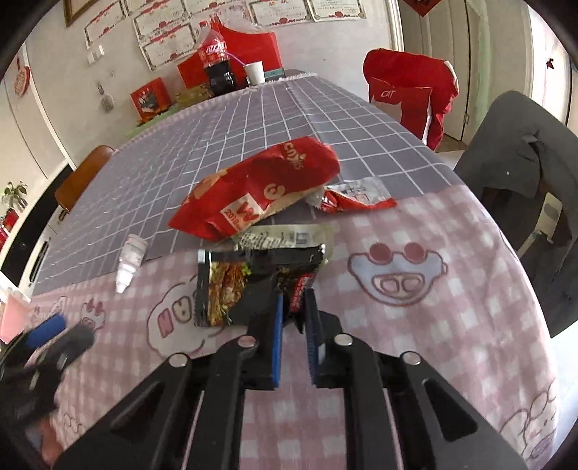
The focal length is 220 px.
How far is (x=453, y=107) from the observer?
1.28 m

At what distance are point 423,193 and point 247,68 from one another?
2.520 ft

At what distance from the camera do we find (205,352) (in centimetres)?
12.3

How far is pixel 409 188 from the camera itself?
0.563 feet

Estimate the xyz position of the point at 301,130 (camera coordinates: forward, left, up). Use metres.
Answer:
(0.282, -0.014, 0.156)

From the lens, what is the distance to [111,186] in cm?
37.5

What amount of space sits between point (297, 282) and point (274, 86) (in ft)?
2.04

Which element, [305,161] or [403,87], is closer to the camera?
[305,161]

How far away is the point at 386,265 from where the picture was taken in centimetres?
13.4

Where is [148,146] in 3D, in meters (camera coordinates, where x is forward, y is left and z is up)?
(0.470, 0.384, 0.257)

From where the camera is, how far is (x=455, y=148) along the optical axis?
1.38 meters

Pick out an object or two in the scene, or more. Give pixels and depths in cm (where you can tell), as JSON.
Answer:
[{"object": "red crisp bag", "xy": [260, 191], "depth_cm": 15.1}, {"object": "dark jacket", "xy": [520, 173]}, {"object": "black snack wrapper", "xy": [231, 289], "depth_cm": 13.7}, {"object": "torn red wrapper", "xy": [354, 200], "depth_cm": 16.2}]

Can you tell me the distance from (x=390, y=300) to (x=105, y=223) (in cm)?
40.0

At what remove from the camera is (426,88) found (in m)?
0.45

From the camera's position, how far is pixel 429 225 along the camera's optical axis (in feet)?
0.47

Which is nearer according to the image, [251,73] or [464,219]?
[464,219]

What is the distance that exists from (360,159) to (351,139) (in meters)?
0.05
